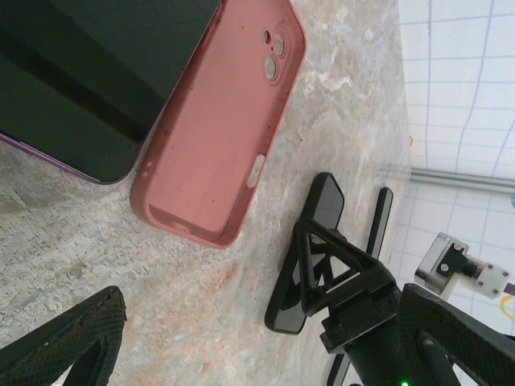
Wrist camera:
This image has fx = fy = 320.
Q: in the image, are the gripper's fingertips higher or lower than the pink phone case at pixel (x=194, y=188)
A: lower
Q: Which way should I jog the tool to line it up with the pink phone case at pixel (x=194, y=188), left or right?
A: left
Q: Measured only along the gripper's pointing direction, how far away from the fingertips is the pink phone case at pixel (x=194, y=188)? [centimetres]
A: 7.3 centimetres
